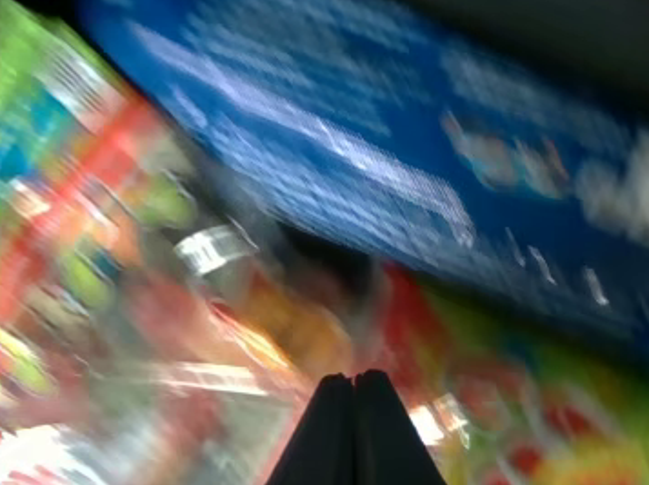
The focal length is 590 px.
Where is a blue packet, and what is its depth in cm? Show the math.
Location: (442, 158)
Edges: (398, 258), (498, 56)
Size in pixels = √((498 − 398)² + (258 − 56)²) = 225 px
Actual size ≈ 4.5 cm
Depth = focal length × actual size / size in pixels = 590 × 4.5 / 225 = 11.8 cm
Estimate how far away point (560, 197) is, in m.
0.114
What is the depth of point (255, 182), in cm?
12.0
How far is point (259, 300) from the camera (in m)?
0.123
